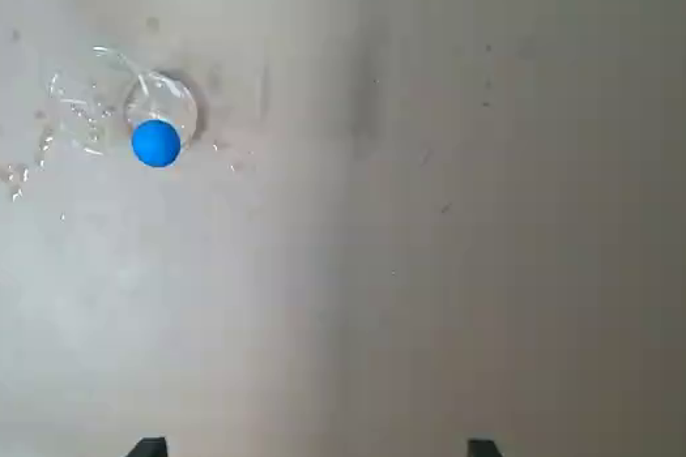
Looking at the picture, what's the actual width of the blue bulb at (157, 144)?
3.3 centimeters
